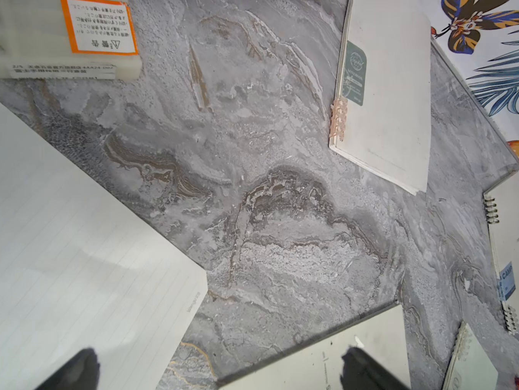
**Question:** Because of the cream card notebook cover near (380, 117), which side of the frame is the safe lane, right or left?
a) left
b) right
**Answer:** a) left

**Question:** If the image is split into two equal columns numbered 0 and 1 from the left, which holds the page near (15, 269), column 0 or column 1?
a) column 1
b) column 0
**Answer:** b) column 0

